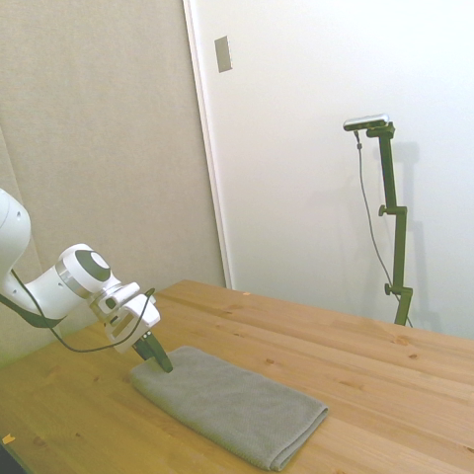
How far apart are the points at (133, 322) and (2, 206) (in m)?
0.372
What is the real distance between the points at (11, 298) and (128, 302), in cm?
21.2
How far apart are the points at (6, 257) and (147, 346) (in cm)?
36.4
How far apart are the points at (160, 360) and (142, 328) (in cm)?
8.8
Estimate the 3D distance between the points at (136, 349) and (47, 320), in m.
0.209
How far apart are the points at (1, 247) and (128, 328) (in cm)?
35.1
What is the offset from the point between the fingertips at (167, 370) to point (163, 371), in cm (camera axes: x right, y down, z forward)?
-1.1, 0.6, 1.0
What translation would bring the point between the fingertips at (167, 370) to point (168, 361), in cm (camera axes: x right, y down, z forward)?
0.5, -2.4, -1.4
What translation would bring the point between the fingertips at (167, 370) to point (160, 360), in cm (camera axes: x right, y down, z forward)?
-1.1, -2.9, -2.3
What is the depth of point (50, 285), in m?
0.759
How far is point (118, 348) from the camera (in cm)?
92.5
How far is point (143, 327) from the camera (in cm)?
82.0
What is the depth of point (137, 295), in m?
0.833
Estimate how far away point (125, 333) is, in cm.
87.6
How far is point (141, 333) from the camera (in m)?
0.840
